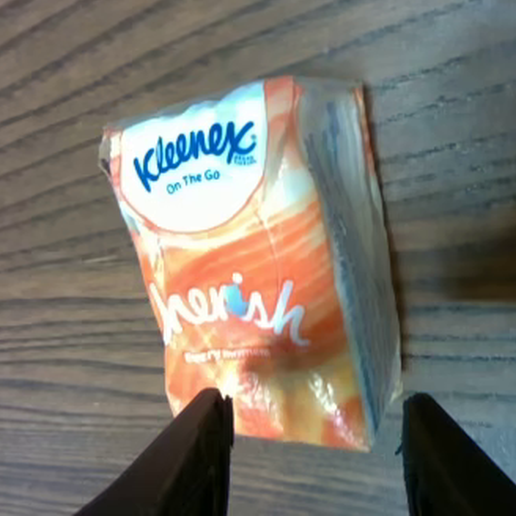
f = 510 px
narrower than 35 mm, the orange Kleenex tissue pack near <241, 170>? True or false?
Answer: false
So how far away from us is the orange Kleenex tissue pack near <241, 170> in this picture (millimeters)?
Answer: 90 mm
